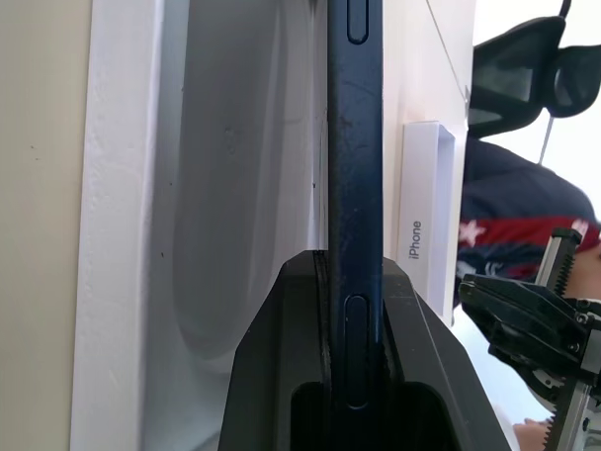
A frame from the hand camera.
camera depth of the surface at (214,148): 121 mm.
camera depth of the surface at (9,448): 80 mm.
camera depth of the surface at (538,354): 174 mm.
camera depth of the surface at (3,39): 73 mm.
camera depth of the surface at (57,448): 87 mm.
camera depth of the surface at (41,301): 82 mm.
